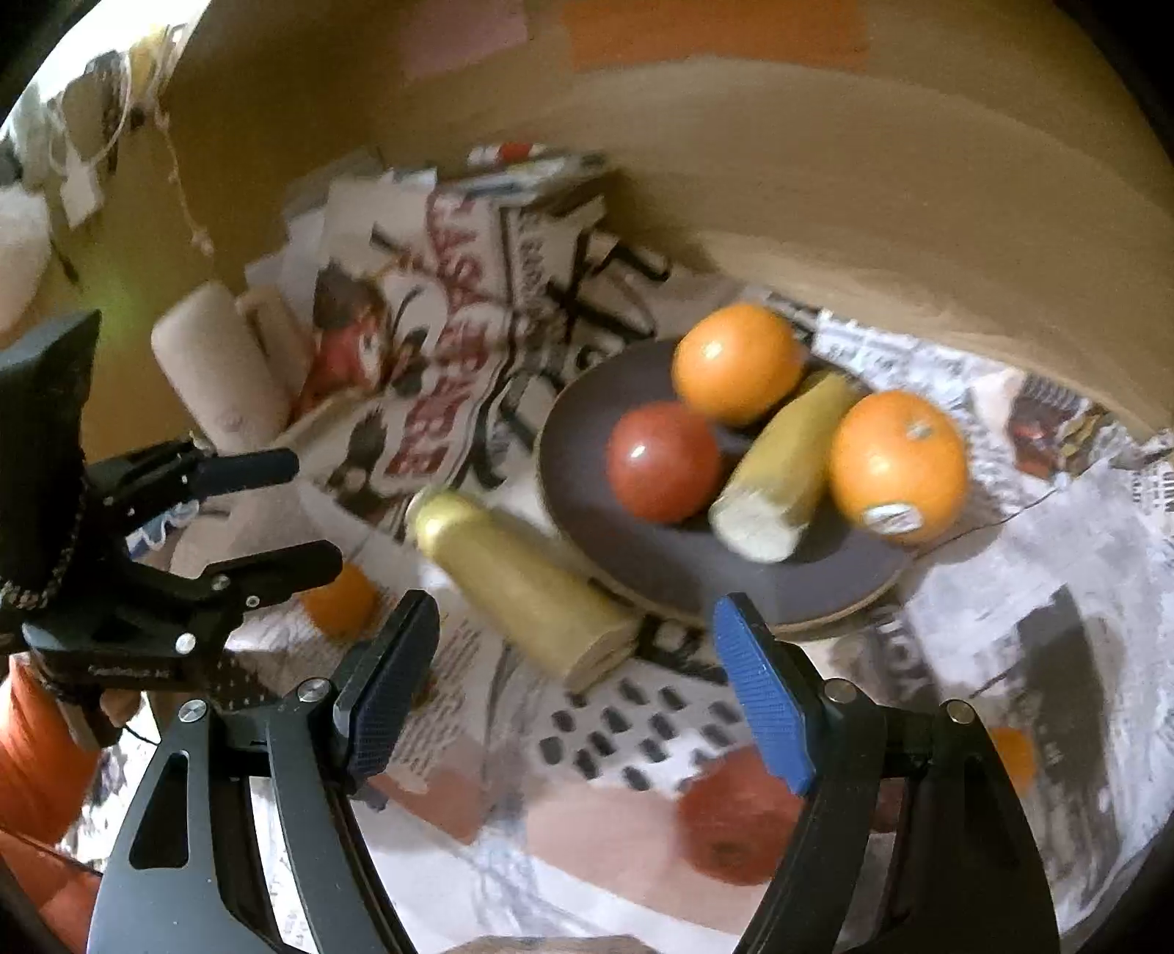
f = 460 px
width of the red tomato-like fruit located at (665, 463) in scene: 4.8 cm
Distance (the red round fruit located at (734, 830), the dark round plate located at (588, 412)): 20.6 cm
closest between the dark round plate and the red tomato-like fruit located at (665, 463): The red tomato-like fruit
